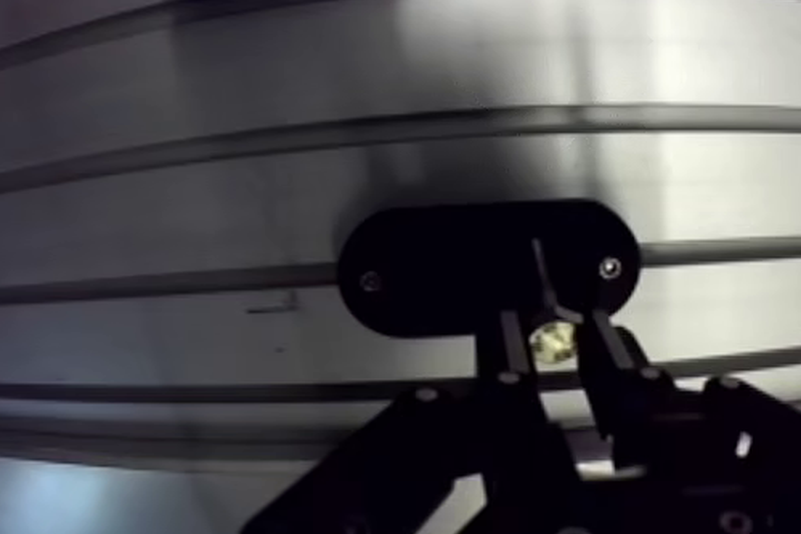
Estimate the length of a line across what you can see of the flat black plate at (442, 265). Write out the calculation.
Real size ~ 10.5 cm
Edges: (336, 277), (640, 260)
Apparent size = sqrt((640 - 336)**2 + (277 - 260)**2) = 304 px
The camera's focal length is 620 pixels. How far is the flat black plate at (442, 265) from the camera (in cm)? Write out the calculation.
Distance from the camera = focal length * real size / apparent size = 620 * 10.5 / 304 = 21.4 cm
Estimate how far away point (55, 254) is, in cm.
21.5
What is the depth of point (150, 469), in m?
0.24
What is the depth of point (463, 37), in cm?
18.7
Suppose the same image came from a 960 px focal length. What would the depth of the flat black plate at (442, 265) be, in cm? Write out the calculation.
Distance from the camera = focal length * real size / apparent size = 960 * 10.5 / 304 = 33.2 cm
